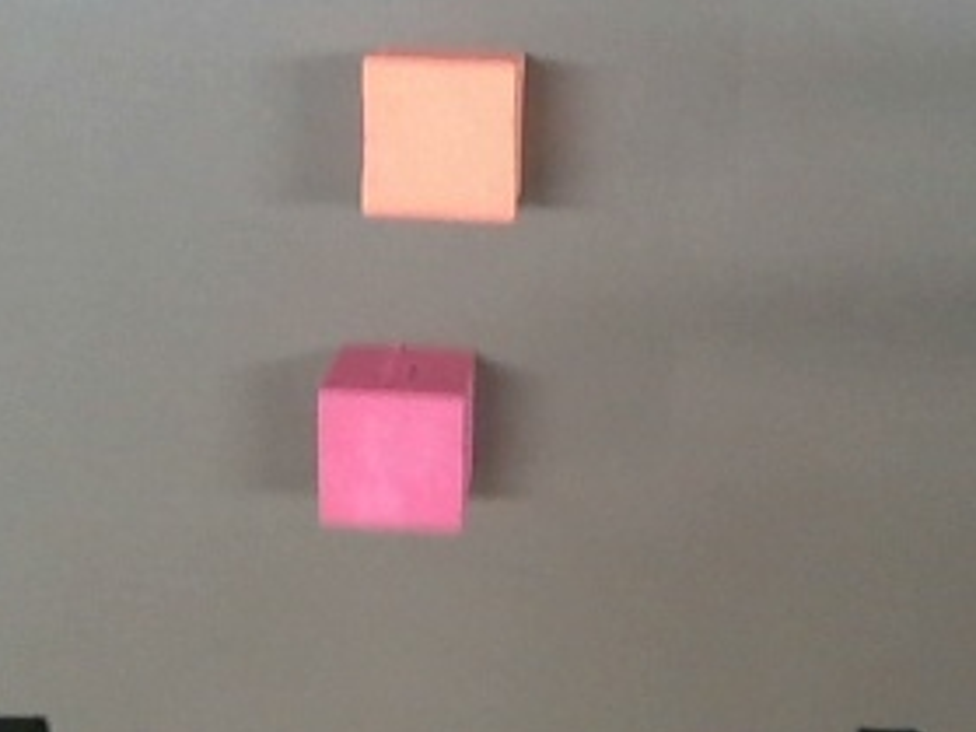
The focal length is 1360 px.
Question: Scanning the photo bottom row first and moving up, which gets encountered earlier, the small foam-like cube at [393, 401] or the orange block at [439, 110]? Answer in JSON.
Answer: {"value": "the small foam-like cube"}

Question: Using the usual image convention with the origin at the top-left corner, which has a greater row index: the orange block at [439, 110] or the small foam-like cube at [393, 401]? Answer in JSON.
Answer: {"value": "the small foam-like cube"}

